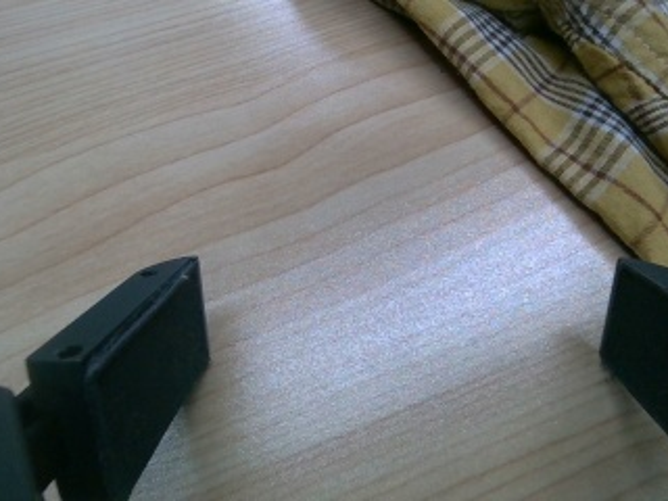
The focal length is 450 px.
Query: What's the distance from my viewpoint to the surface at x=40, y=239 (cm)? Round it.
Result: approx. 12 cm
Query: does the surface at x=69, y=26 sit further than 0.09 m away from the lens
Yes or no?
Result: yes
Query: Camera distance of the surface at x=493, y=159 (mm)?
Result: approx. 122 mm
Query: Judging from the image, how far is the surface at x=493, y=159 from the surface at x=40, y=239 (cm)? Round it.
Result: approx. 12 cm
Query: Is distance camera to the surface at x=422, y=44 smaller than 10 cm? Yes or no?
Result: no
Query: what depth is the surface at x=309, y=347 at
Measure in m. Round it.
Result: approx. 0.10 m
